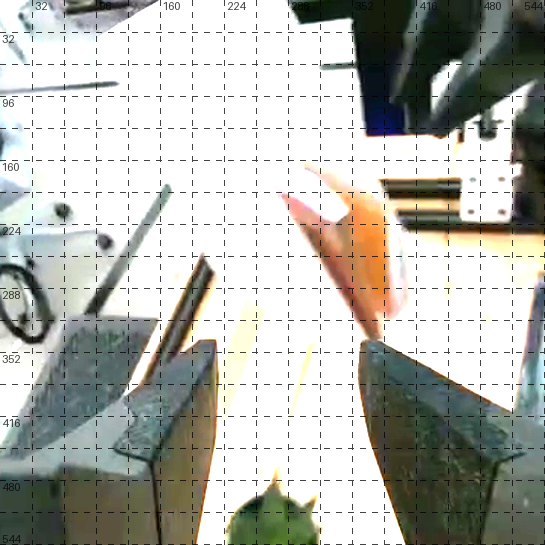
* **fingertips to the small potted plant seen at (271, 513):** 270 mm
